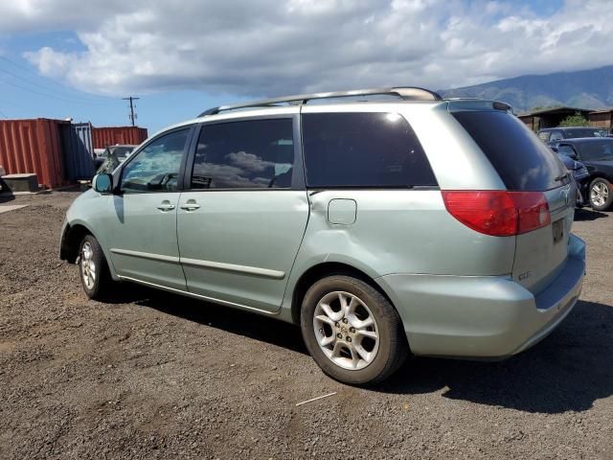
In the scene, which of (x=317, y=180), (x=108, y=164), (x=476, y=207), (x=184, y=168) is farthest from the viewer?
(x=108, y=164)

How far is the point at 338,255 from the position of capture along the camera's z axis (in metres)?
3.18

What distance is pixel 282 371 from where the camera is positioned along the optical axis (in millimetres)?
3652

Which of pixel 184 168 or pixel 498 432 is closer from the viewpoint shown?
pixel 498 432

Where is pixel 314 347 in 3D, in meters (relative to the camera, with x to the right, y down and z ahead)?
(0.05, 0.78, 3.50)

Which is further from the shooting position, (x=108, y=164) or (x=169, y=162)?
(x=108, y=164)

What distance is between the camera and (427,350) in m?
3.04

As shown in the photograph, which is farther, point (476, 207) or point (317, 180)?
point (317, 180)

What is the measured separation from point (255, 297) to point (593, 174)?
1004 cm

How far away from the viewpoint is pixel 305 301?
348 centimetres

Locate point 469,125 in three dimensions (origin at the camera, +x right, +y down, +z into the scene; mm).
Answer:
(946, -608, 3059)

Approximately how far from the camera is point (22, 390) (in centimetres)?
342

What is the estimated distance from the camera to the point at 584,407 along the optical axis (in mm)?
3047

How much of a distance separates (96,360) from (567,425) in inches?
123

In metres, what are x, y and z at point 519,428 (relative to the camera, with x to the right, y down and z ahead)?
(1.15, 1.07, 2.86)

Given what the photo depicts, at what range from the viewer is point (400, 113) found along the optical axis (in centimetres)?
314

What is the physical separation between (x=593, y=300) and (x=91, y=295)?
486 centimetres

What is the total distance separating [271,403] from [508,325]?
4.76 ft

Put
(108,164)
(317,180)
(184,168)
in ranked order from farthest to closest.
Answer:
(108,164) → (184,168) → (317,180)

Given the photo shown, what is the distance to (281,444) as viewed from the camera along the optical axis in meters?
2.78

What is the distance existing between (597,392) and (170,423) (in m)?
2.55

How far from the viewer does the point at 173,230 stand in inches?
166

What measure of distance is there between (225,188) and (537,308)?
2.24 m
